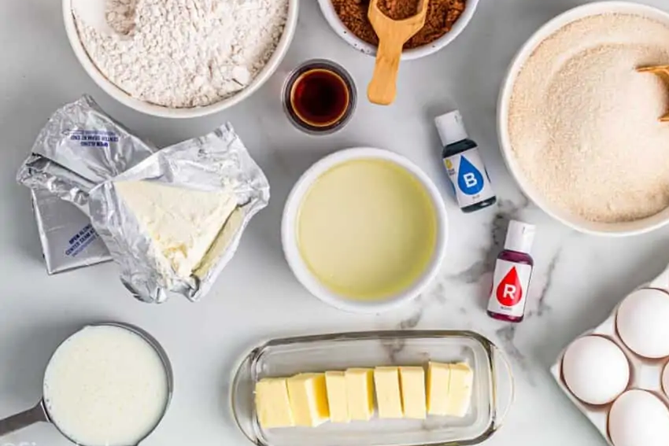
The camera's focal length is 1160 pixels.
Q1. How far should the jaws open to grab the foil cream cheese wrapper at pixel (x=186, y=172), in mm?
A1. 114

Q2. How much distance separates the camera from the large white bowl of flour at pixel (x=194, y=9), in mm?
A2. 759

